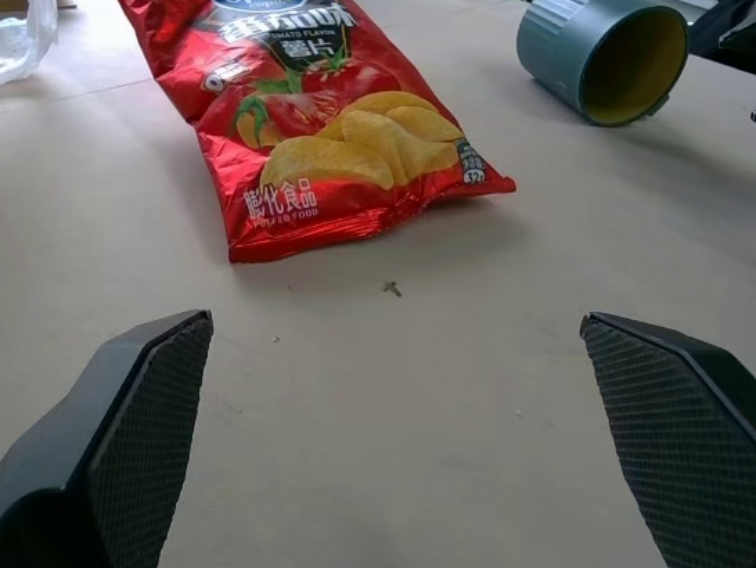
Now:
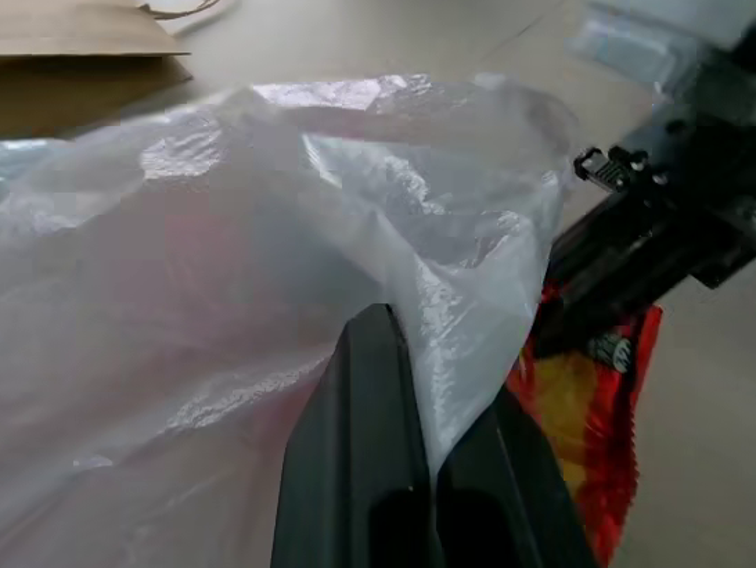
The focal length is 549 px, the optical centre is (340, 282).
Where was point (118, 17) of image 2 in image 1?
out of view
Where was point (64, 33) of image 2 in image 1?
out of view
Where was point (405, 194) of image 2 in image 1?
out of view
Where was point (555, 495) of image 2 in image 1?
on the gripper
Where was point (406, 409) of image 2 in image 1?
on the gripper
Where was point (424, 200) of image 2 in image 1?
out of view
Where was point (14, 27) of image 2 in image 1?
out of view
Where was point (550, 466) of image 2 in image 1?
on the gripper
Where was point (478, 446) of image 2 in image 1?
on the gripper
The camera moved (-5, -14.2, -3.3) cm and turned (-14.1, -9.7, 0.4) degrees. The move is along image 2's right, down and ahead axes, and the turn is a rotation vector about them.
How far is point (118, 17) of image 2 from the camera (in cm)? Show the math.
Same point in image 1: out of view, so can't triangulate
Depth ≈ 38.6 cm
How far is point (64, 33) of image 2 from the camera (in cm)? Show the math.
Same point in image 1: out of view, so can't triangulate
Depth ≈ 34.9 cm
